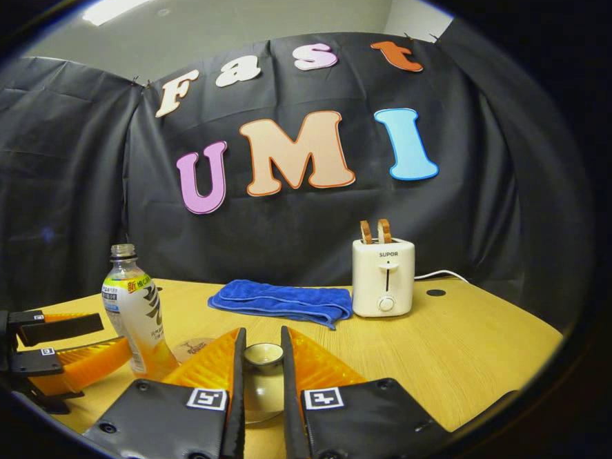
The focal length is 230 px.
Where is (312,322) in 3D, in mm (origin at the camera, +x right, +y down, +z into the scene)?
(20, 211, 412)

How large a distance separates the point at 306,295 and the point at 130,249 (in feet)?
1.32

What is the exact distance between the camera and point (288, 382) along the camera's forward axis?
7.5cm

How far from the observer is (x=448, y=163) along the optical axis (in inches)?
23.21

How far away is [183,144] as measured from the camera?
33.28 inches

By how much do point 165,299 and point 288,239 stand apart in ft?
1.50

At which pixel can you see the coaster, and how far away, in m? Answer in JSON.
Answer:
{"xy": [192, 346], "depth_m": 0.271}

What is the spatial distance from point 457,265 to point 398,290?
1.168 feet

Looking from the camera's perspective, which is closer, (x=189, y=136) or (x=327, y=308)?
(x=327, y=308)

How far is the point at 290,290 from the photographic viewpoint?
20.04 inches

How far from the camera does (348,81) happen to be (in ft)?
2.48

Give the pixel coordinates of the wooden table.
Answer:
[479,353]

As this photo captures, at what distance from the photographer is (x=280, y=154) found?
2.484ft

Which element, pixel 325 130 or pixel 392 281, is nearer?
pixel 392 281

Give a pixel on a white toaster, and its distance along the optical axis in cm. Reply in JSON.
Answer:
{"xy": [383, 277], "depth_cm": 39.7}

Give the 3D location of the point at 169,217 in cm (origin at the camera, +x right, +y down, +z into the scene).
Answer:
(-57.3, -6.4, 80.9)

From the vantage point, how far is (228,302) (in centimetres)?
48.2

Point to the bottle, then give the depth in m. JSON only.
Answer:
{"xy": [134, 311], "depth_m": 0.141}

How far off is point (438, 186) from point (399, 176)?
138 mm

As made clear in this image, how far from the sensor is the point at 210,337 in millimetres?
332

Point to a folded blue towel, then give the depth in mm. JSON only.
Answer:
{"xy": [279, 302], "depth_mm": 465}

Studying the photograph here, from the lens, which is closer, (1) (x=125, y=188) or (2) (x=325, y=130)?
(2) (x=325, y=130)
